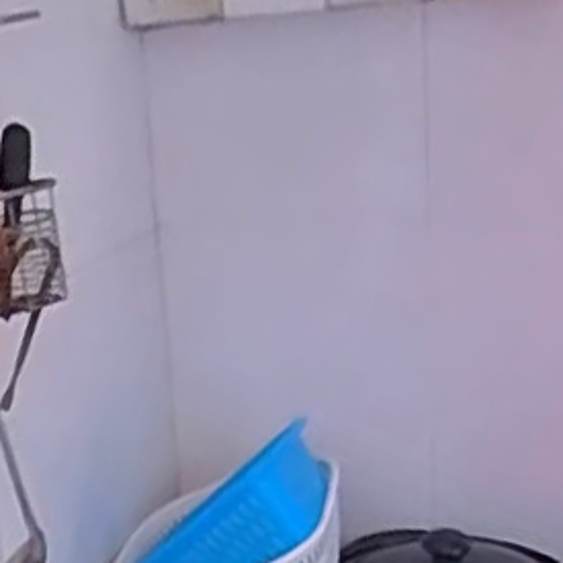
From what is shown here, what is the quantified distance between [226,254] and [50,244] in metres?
0.409

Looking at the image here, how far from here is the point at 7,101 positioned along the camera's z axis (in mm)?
1008

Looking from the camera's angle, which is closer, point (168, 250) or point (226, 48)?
point (226, 48)

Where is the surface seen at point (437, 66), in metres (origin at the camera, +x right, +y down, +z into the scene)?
(0.121, -0.167, 0.943)

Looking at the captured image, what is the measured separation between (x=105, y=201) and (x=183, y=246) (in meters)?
0.085

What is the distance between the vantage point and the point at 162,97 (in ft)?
3.257

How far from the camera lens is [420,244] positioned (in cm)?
112.0

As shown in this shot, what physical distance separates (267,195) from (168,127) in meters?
0.115

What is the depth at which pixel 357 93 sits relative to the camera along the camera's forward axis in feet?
3.230

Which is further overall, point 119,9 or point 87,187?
point 87,187

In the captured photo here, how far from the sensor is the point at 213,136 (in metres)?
1.021

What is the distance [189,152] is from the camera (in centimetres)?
102.6

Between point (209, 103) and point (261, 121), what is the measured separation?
0.047 meters

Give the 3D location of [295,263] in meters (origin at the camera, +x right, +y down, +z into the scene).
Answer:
(0.014, -0.018, 1.149)

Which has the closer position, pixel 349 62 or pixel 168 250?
pixel 349 62

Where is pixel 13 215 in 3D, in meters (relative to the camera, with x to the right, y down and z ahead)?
(-0.157, -0.038, 0.689)

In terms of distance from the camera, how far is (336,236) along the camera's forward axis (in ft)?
3.671

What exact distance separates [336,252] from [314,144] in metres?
0.142

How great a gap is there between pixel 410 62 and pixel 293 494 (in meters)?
0.351

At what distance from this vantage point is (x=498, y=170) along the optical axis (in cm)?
103.4

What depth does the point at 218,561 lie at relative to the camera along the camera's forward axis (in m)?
0.836
